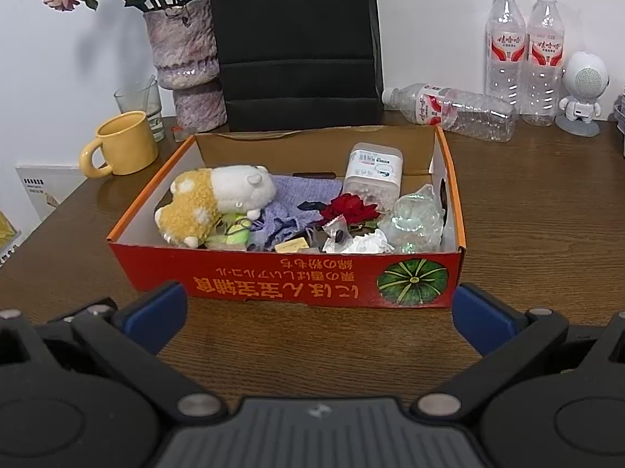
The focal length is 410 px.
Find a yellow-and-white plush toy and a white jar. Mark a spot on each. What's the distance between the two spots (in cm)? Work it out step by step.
Yellow-and-white plush toy: pixel (202, 195), depth ≈ 43.0 cm
White jar: pixel (373, 175), depth ≈ 45.2 cm
Difference in the image plane ≈ 18.7 cm
Depth difference = 45.2 − 43.0 = 2.2 cm
Total distance = √(difference in the image plane² + depth difference²) = √(18.7² + 2.2²) = 18.8 cm
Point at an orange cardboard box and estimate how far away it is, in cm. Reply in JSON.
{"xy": [321, 279], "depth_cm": 33.7}
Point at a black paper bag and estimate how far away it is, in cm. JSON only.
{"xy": [294, 7], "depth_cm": 56.0}
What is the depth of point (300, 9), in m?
0.560
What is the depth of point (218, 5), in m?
0.578
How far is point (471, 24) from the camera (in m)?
0.609
